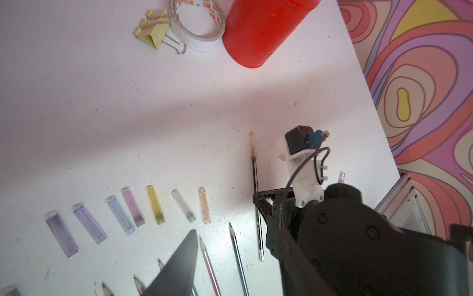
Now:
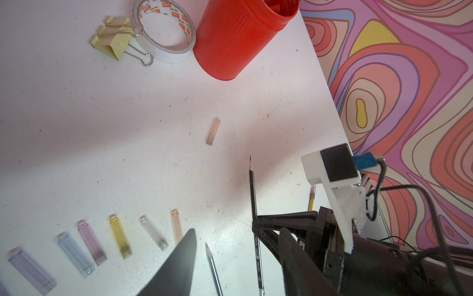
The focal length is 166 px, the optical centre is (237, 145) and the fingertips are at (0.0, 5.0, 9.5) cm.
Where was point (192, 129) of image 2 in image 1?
[220, 114]
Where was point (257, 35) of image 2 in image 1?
[286, 17]
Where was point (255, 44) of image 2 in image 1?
[284, 27]
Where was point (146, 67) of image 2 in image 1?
[180, 55]
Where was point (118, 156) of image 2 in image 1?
[155, 135]
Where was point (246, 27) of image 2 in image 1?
[275, 10]
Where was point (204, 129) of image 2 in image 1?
[231, 114]
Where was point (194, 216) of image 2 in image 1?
[220, 196]
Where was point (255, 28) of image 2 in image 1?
[284, 10]
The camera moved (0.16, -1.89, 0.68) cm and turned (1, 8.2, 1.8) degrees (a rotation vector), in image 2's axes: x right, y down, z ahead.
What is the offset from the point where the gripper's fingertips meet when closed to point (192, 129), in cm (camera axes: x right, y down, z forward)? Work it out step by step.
In image 1: (220, 114)
Lens distortion: small, but non-square pixels can throw off triangulation
Estimated depth ≈ 27.6 cm
Right of the camera ≈ -7.4 cm
Down from the camera ≈ -2.4 cm
Offset = (right, down, depth) − fingertips = (-7.4, -2.4, 27.6) − (0.0, 5.0, 9.5) = (-7.4, -7.4, 18.1) cm
Between the fingers? no
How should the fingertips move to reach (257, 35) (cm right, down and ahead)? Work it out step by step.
In image 1: (286, 17)
Lens distortion: small, but non-square pixels can throw off triangulation
Estimated depth ≈ 22.1 cm
Right of the camera ≈ 2.7 cm
Down from the camera ≈ -13.8 cm
Offset = (right, down, depth) − fingertips = (2.7, -13.8, 22.1) − (0.0, 5.0, 9.5) = (2.7, -18.8, 12.6) cm
Between the fingers? no
